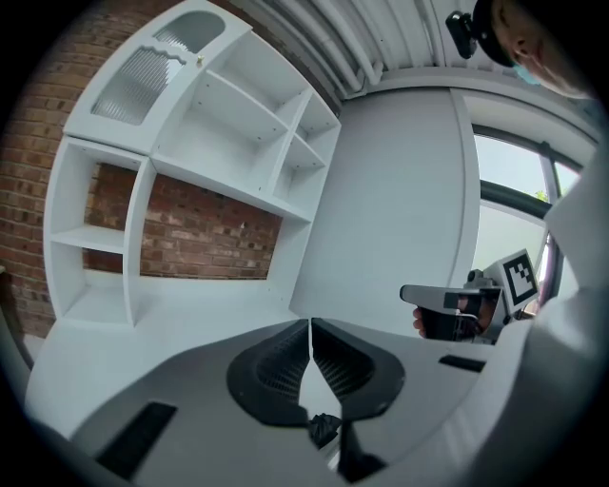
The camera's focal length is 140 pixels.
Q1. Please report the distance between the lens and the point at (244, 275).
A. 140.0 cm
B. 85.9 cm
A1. B

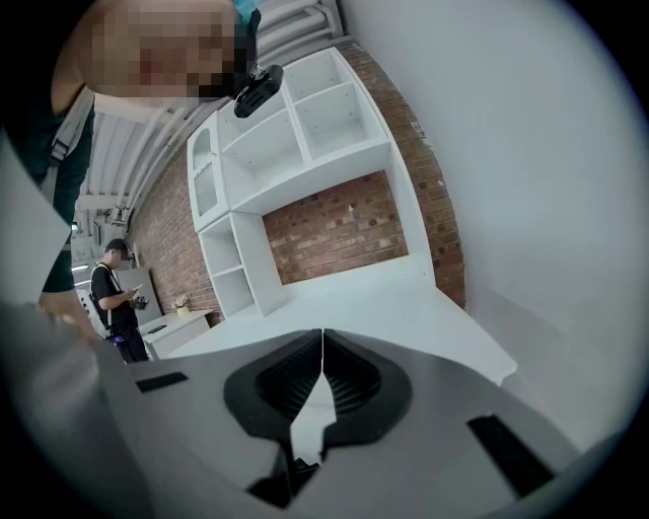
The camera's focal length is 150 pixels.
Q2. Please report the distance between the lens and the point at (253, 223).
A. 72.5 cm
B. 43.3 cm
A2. A

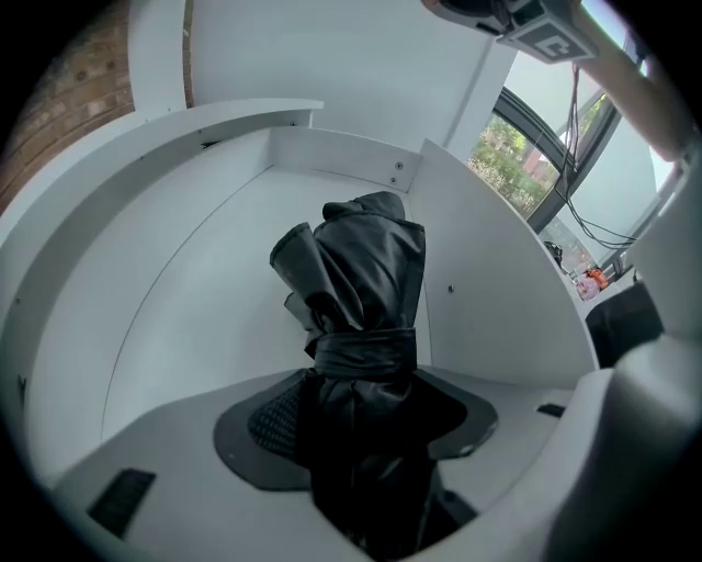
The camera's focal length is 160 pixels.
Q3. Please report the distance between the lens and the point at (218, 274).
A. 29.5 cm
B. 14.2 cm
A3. B

